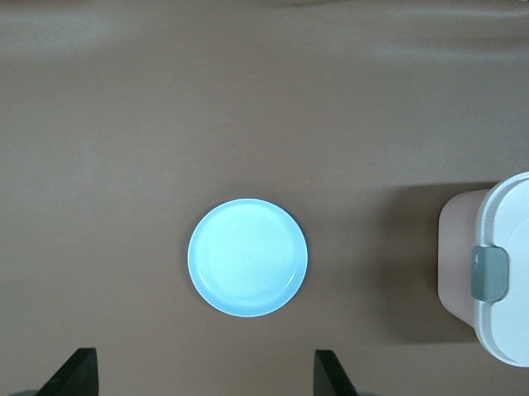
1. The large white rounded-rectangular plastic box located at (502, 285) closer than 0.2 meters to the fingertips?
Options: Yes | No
No
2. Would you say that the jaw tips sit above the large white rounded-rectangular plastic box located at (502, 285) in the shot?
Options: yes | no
no
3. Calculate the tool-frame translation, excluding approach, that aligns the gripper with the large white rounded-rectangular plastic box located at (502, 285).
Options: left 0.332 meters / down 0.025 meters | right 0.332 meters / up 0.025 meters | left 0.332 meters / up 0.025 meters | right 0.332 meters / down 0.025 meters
right 0.332 meters / down 0.025 meters
